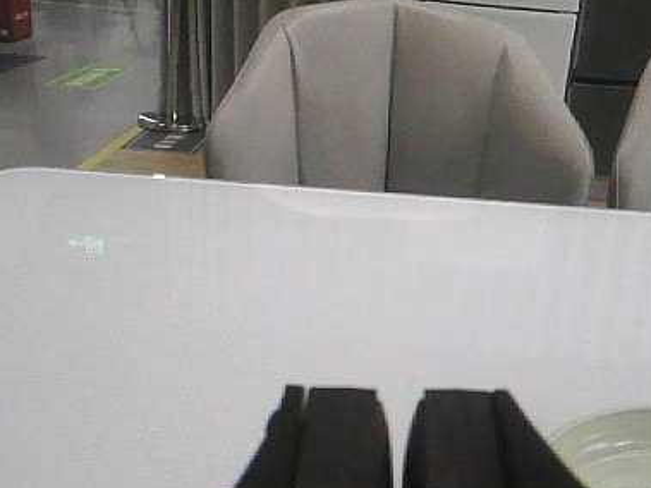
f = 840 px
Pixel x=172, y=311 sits 23.8 in from the camera.
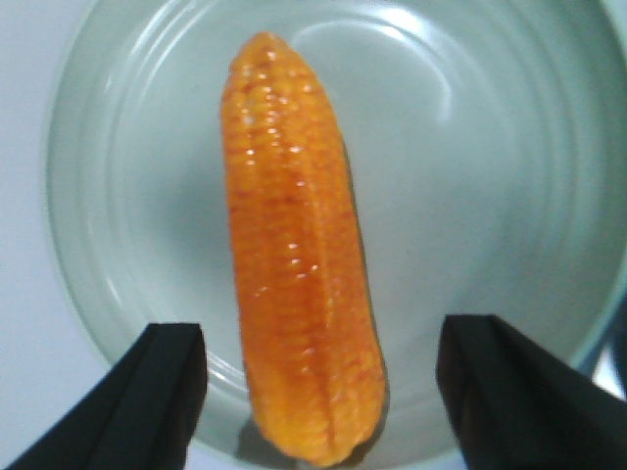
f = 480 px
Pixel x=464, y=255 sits 6.3 in from the camera.
